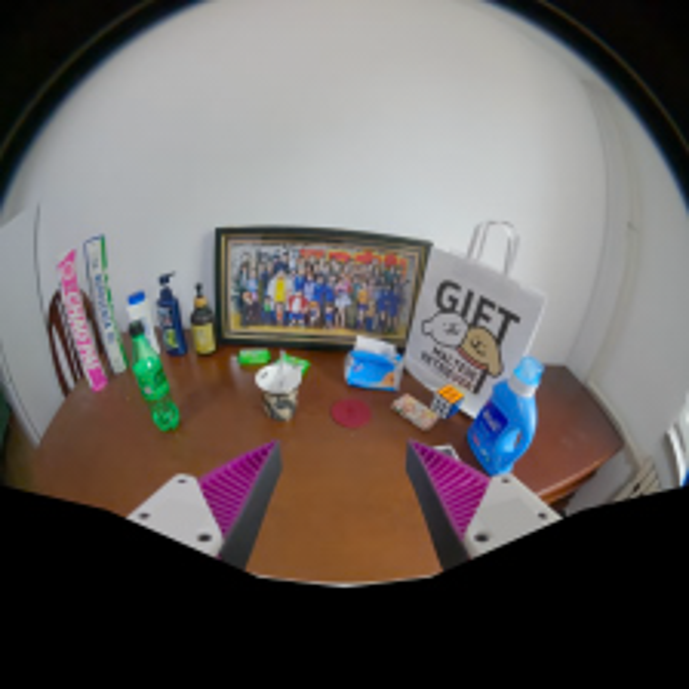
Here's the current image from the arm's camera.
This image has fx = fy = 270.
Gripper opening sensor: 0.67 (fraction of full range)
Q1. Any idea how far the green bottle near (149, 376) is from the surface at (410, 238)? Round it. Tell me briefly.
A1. Around 28 inches, point to point.

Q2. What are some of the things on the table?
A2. Bottles, a framed group photo, a paper cup, a tissue pack, a gift bag and a red disc.

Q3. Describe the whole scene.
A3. A brown wooden table stands against a plain white wall, with various household items arranged on it. A framed group photo is at the back, with bottles to the left and a white bag and a blue jug to the right. Two gripper fingers with purple ridged pads reach in from the bottom.

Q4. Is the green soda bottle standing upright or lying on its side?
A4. The green bottle is standing upright.

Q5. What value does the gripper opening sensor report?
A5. 0.67 of full range

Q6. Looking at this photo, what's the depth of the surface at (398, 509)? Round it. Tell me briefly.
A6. Around 16 inches.

